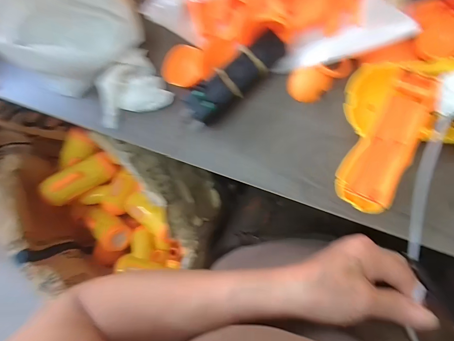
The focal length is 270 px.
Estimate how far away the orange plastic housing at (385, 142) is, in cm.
23.3
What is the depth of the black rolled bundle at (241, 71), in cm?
26.2
